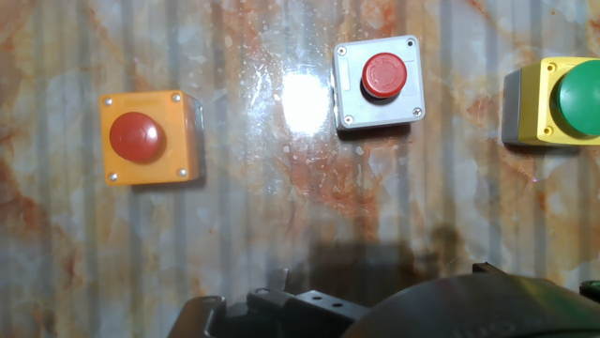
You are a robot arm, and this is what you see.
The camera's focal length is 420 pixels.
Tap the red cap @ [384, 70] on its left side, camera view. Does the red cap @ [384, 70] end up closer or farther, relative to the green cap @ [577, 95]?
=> Closer.
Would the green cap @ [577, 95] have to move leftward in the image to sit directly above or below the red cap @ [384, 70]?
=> Yes.
